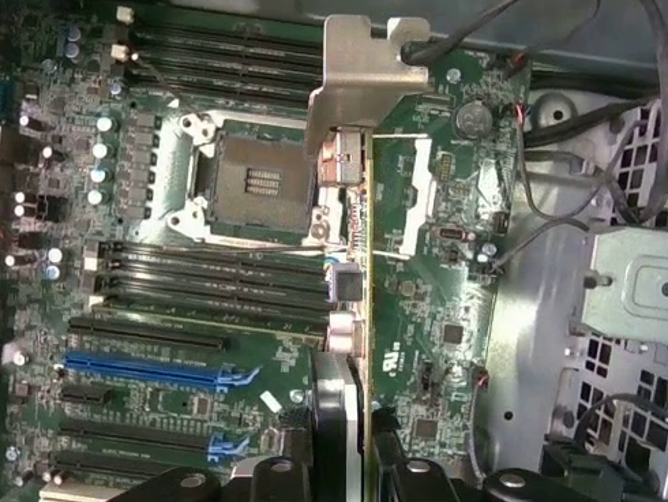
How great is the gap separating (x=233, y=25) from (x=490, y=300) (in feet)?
0.706

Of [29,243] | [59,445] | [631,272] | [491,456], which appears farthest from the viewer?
[491,456]

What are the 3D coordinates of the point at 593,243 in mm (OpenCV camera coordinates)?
(112, -3, 236)

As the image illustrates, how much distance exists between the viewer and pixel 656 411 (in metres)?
0.254

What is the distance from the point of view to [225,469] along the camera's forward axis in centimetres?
31.5

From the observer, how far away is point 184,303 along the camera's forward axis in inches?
12.07

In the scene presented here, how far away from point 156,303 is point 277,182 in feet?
0.325

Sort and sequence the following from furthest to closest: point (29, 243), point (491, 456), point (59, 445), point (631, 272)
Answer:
point (491, 456)
point (59, 445)
point (29, 243)
point (631, 272)

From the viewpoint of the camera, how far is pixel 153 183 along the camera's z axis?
0.997ft

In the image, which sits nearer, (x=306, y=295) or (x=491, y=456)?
(x=306, y=295)

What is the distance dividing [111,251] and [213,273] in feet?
0.191

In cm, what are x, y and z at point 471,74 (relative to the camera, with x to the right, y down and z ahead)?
(7.8, -10.0, 31.0)

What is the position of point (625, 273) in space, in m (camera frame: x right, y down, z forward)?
(0.126, 0.010, 0.236)

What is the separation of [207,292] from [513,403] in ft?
0.654

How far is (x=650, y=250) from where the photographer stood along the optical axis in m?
0.236

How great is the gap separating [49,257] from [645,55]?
0.346 m

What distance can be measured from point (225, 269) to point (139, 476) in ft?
0.442

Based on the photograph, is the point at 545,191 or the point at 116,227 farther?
the point at 545,191

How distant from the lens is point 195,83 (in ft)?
0.990

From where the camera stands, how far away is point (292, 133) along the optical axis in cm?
30.6

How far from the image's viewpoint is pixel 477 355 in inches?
12.50

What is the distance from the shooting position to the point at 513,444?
0.335 metres
